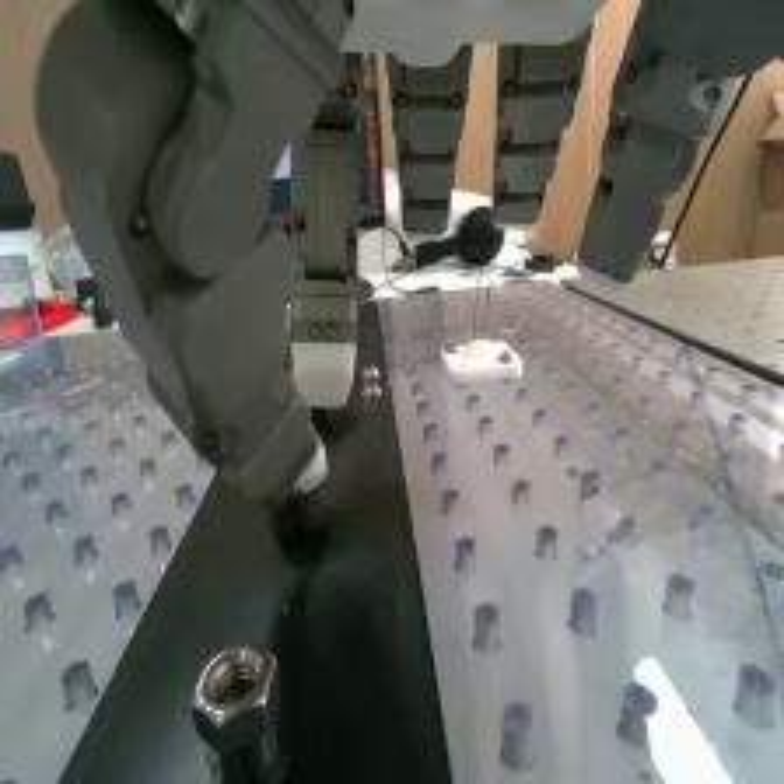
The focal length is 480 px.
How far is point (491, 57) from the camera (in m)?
2.398
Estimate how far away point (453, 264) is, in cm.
109.4
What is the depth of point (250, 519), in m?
0.147
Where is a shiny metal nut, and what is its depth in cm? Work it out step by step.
Pixel: (236, 698)
Endpoints: (194, 701), (274, 701)
Size in pixels = 274 - 194 = 80 px
True size ~ 1.3 cm
Depth = focal length * true size / size in pixels = 480 * 1.3 / 80 = 7.8 cm
